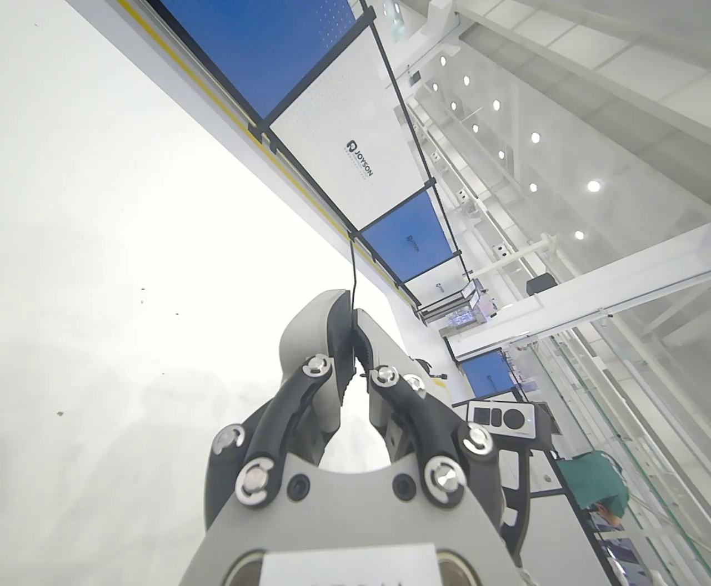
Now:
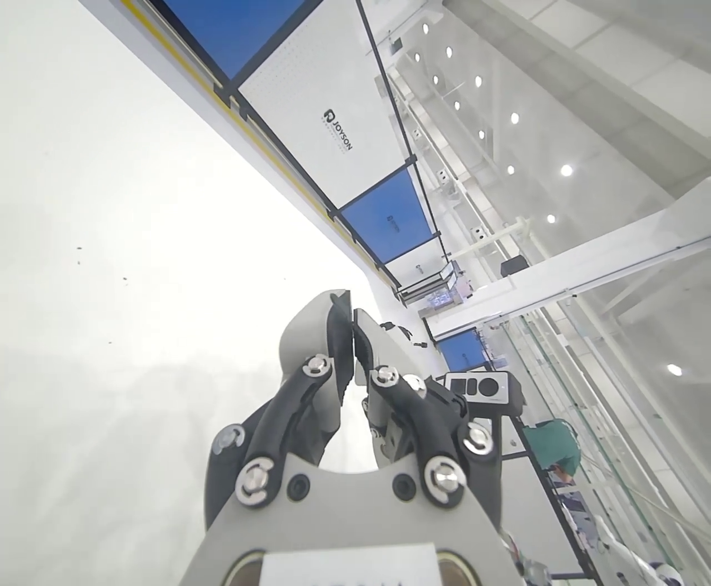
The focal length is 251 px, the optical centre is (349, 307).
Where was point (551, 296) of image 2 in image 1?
[584, 315]
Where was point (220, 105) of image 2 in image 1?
[253, 141]
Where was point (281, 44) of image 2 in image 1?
[307, 84]
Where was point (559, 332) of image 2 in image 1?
[594, 354]
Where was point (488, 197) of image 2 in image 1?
[510, 214]
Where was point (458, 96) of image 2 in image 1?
[476, 119]
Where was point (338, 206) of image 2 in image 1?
[358, 228]
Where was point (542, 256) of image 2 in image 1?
[571, 274]
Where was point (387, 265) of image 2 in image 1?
[407, 284]
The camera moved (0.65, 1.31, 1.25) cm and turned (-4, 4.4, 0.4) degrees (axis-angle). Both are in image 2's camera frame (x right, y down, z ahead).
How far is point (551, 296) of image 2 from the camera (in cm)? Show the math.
Same point in image 1: (584, 315)
Lens distortion: small
Corrected for the turn = (584, 315) rotated by (4, -4.4, -0.4) degrees = (550, 296)
Parallax in x = 550 - 551 = -1 px, too small to triangulate
Estimated depth ≈ 379.7 cm
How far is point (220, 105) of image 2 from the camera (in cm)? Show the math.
Same point in image 1: (253, 141)
Lens distortion: small
Corrected for the turn = (253, 141) rotated by (4, -4.4, -0.4) degrees = (223, 109)
Parallax in y = 109 - 105 = 4 px, too small to triangulate
Estimated depth ≈ 155.5 cm
